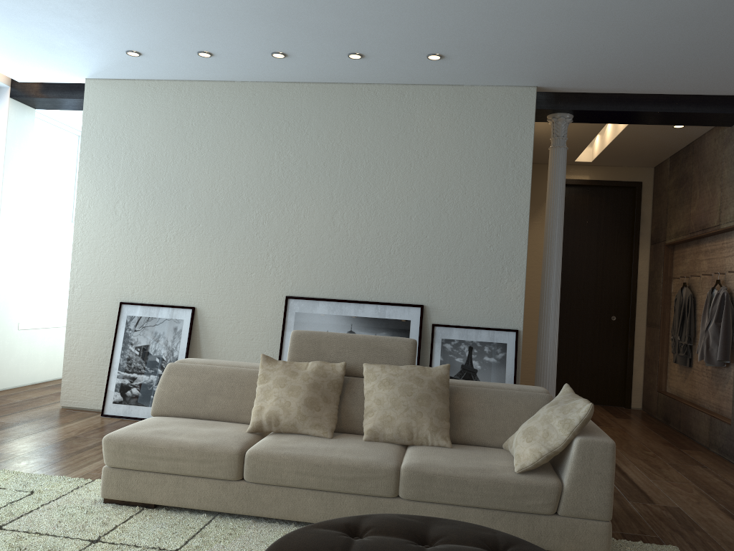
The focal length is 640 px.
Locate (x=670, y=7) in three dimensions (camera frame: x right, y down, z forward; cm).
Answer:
(179, -158, 375)

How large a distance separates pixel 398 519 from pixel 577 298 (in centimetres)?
625

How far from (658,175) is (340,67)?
180 inches

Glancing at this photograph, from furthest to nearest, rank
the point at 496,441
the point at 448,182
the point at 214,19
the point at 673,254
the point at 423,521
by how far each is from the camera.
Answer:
the point at 673,254 → the point at 448,182 → the point at 214,19 → the point at 496,441 → the point at 423,521

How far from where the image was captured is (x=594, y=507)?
9.71 ft

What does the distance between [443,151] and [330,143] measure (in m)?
0.97

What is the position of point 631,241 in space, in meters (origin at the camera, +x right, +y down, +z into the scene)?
(3.32, -0.43, 7.97)

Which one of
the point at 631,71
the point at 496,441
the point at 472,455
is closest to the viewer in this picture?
the point at 472,455

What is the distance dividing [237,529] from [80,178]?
13.0ft

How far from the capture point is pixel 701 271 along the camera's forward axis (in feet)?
21.1

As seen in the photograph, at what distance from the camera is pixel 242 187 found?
557 cm

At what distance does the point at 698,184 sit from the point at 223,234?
469 centimetres

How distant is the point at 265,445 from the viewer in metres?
3.28

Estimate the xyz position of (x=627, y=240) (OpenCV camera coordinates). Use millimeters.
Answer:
(3273, -437, 7985)

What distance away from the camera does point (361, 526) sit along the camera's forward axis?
2.31m

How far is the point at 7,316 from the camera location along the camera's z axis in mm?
6386

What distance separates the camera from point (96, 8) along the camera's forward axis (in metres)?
4.29

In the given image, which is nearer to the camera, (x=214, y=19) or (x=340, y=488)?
(x=340, y=488)

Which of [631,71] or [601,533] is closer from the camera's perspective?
[601,533]

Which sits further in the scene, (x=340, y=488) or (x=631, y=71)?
(x=631, y=71)

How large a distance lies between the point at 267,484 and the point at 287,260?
2583mm

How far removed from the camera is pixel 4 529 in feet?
9.50

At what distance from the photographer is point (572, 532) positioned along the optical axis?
9.75ft
